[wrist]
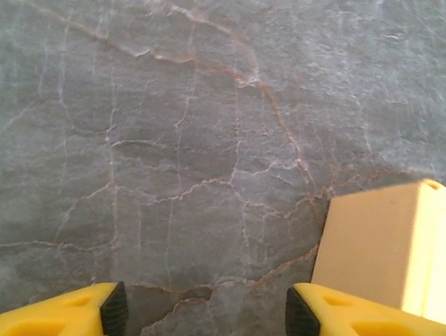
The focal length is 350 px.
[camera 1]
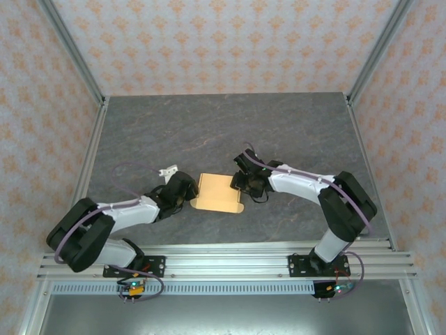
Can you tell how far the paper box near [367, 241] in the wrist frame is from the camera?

11.3 cm

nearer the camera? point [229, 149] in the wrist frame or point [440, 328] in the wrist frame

Point [440, 328] in the wrist frame

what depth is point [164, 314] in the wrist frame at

10.7 cm

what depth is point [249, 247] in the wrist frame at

12.4 cm

